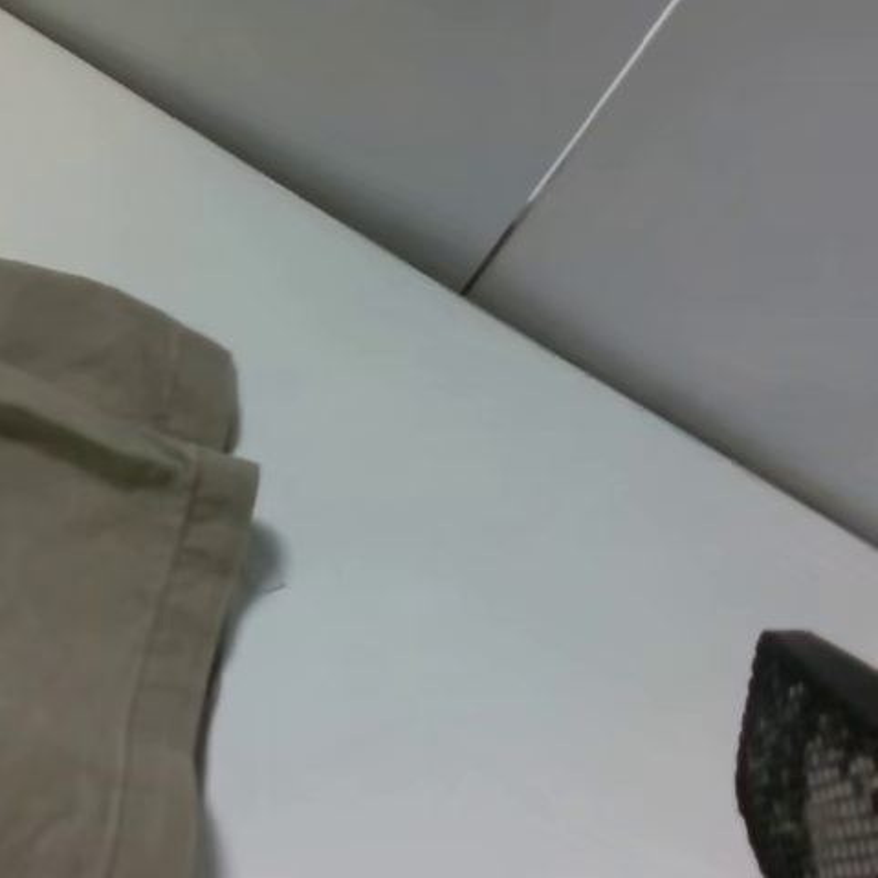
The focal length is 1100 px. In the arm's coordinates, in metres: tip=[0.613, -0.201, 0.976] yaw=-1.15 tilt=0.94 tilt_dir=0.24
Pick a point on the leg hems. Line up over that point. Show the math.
Leg hems: at (186, 548)
Spot straight below the gripper: below the picture
Error right in the picture ≈ 0.016 m
Error up in the picture ≈ 0.124 m
Picture right, in the arm's axes = (cos(yaw), sin(yaw)) = (cos(-1.15), sin(-1.15)) = (0.408, -0.913)
Picture up, in the arm's axes = (-sin(yaw), cos(yaw)) = (0.913, 0.408)
Move = error right · picture right + error up · picture up = 0.016 · (0.408, -0.913) + 0.124 · (0.913, 0.408) = (0.120, 0.036) m
Goal = tip + move = (0.613, -0.201) + (0.120, 0.036) = (0.733, -0.165) m
Distance to move = √(0.120² + 0.036²) = 0.125 m
Lined up before the move (within 0.02 m)? 0.125 ≥ 0.02, so no
